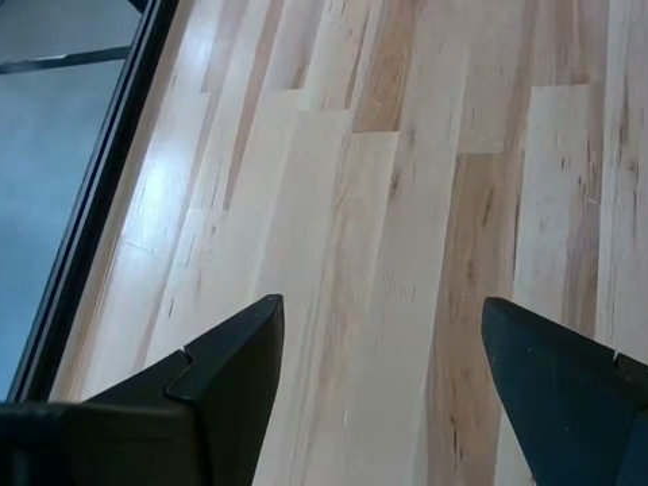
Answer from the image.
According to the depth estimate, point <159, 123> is 439 mm from the camera.
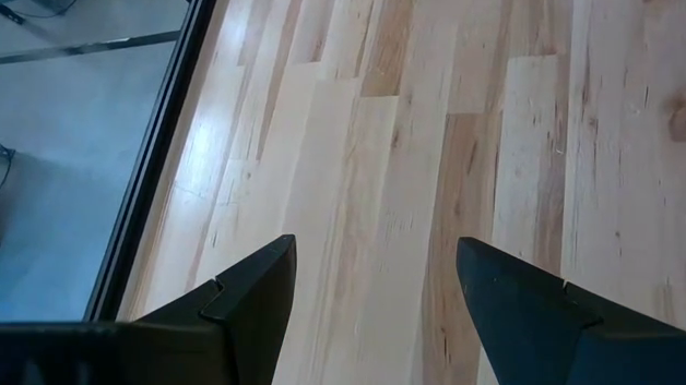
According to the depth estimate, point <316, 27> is 388 mm from the camera.
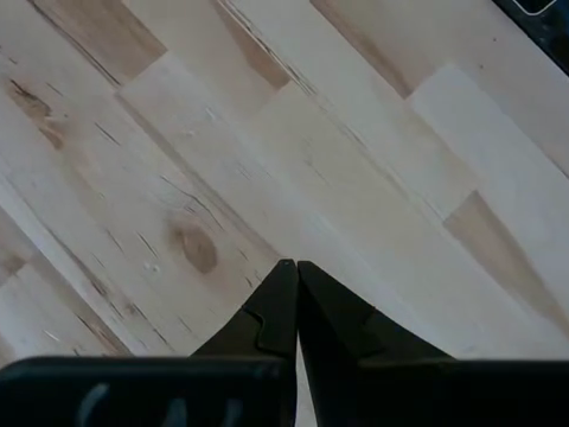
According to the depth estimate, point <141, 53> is 230 mm from the camera.
